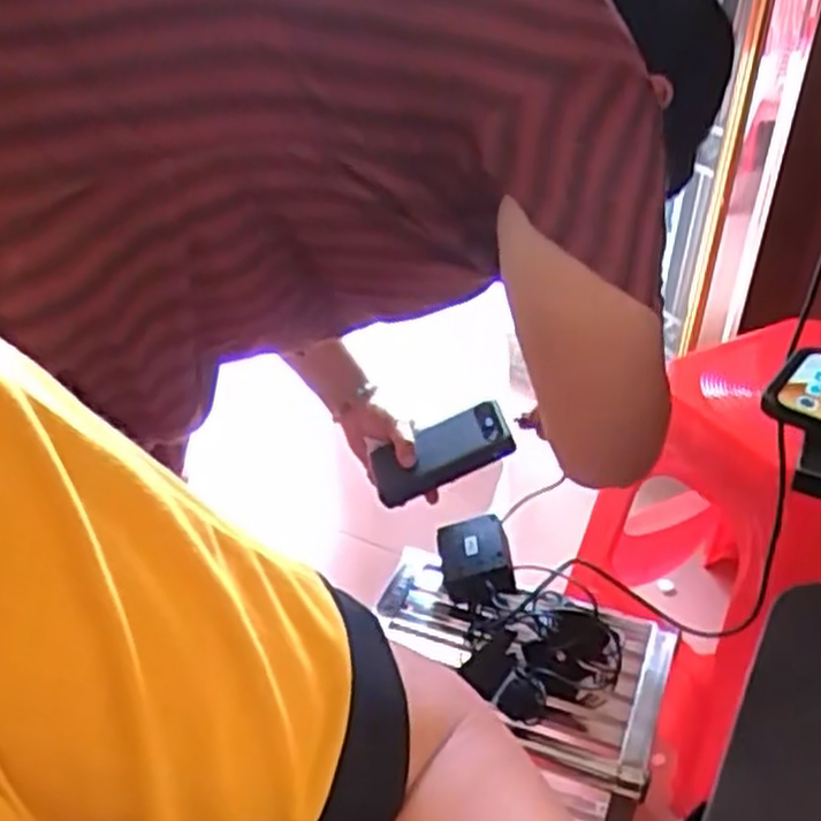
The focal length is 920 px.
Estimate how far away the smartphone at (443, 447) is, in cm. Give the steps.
Opposite edges: (374, 485), (507, 423)
True size across the view ≈ 15.5 cm
Apparent size = √((507 - 374)² + (485 - 423)²) = 147 px
Depth = focal length × true size / apparent size = 920 × 15.5 / 147 = 97.0 cm
